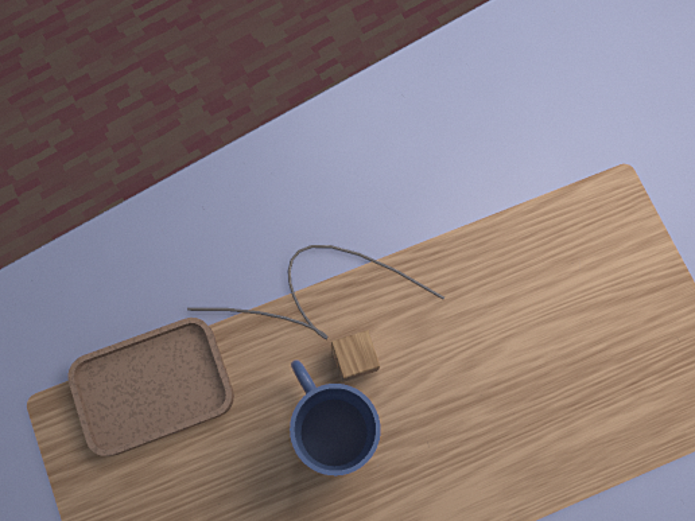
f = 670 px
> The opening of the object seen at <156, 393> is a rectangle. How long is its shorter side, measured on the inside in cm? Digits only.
9.1
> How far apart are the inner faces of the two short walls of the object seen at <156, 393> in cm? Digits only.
13.5
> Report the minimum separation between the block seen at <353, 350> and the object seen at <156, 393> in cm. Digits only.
10.6
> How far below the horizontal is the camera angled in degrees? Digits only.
74
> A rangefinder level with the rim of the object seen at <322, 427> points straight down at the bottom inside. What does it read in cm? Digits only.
9.9
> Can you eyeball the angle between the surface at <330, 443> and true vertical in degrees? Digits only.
90
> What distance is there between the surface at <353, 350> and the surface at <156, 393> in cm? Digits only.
20.0
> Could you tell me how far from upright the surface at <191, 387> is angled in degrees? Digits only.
90
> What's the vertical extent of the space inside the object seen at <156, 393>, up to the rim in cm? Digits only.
1.1
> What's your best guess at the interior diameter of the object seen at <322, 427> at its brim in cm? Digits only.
6.8
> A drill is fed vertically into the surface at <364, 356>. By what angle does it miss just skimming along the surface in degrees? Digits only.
90
